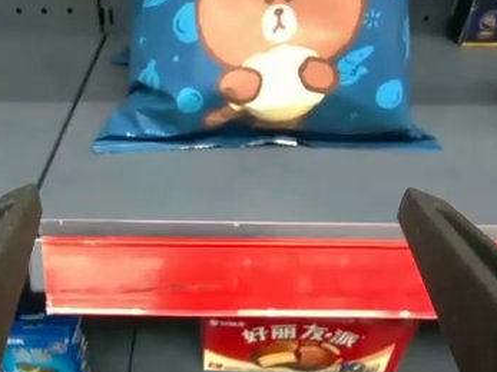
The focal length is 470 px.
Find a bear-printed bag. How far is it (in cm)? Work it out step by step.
Position in the image: (264, 45)
Edge pixels: (126, 55), (410, 52)
Apparent size = sqrt((410 - 126)**2 + (55 - 52)**2) = 284 px
Actual size ~ 15.8 cm
Depth = focal length * actual size / apparent size = 470 * 15.8 / 284 = 26.1 cm
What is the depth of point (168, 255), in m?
0.229
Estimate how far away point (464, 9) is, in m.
0.414
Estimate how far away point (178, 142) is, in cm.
28.5
